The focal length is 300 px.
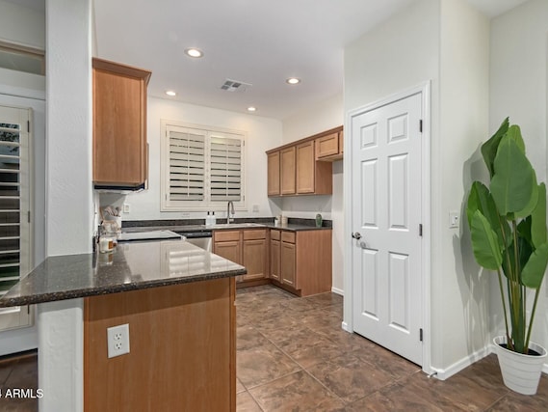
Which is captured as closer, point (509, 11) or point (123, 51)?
point (509, 11)

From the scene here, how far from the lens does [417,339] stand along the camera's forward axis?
7.59 ft

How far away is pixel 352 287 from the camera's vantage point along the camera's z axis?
9.71 ft

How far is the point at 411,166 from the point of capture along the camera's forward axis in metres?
2.37

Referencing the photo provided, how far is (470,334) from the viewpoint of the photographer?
237 cm

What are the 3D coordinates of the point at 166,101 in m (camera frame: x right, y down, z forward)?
(-1.62, -1.57, 4.63)

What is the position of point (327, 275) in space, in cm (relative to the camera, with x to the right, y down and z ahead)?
(78, 100, 434)

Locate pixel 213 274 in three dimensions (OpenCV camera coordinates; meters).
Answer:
(-0.29, 0.32, 1.45)

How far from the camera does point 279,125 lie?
222 inches

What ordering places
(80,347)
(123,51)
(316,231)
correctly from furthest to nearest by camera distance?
(316,231), (123,51), (80,347)

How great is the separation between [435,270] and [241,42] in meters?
2.67

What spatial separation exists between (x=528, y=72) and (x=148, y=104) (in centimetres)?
442

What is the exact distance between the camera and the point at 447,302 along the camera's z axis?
7.31 feet

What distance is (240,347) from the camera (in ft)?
8.74

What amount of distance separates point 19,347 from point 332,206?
3.64 meters

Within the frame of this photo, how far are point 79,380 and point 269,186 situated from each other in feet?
14.1

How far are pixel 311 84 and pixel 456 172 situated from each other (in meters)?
2.34

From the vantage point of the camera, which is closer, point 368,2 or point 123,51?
point 368,2

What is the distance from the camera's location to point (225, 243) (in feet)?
14.3

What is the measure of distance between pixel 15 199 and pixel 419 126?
10.7ft

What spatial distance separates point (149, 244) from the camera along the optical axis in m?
2.57

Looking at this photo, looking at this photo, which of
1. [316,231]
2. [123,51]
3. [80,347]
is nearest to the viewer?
[80,347]

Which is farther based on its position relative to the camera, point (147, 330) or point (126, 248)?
point (126, 248)
